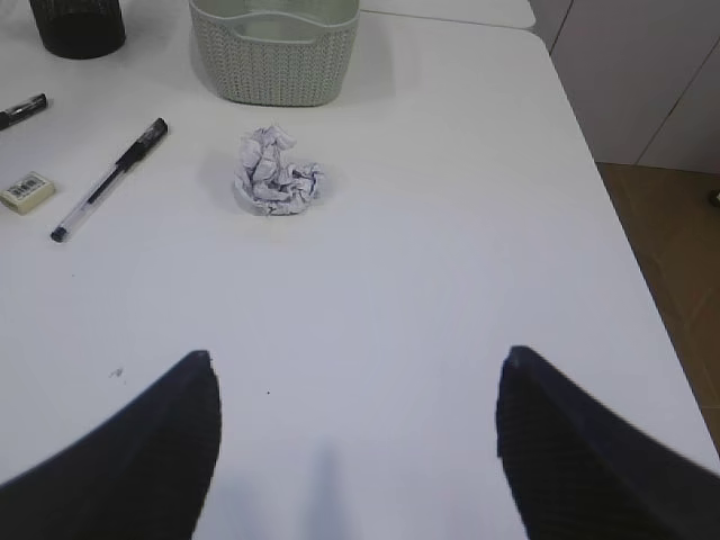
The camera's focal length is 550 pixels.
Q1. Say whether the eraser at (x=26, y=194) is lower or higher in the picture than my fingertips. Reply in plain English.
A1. The eraser at (x=26, y=194) is higher in the picture.

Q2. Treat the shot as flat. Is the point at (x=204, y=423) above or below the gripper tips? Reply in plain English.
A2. The point at (x=204, y=423) appears below the gripper tips in the shot.

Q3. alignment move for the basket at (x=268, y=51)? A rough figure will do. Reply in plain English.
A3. 7 cm to the left and 3 cm up to line up with the basket at (x=268, y=51).

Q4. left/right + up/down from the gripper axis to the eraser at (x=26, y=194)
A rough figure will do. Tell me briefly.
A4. Move 24 cm to the left and 6 cm down.

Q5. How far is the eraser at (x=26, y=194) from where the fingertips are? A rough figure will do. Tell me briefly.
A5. About 40 cm straight-line.

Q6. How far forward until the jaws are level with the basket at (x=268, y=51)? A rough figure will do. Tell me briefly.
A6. Estimated 41 cm.

